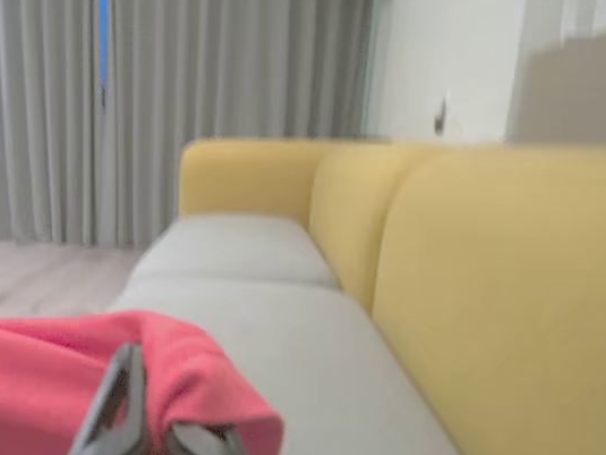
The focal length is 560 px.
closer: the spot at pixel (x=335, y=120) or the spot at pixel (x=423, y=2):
The spot at pixel (x=423, y=2).
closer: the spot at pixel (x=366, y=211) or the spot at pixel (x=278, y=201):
The spot at pixel (x=366, y=211).
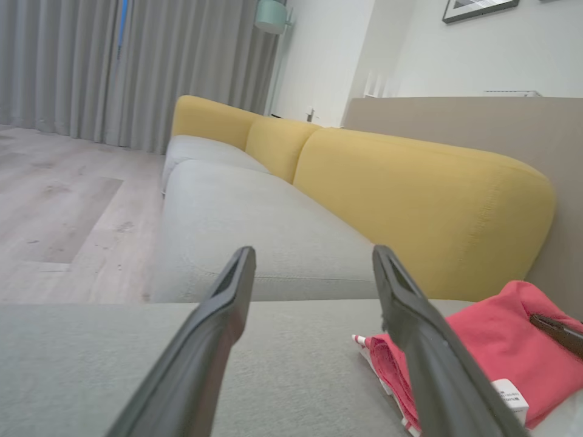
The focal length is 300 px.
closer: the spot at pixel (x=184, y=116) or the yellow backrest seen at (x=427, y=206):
The yellow backrest seen at (x=427, y=206).
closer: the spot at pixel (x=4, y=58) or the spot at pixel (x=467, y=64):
The spot at pixel (x=467, y=64).
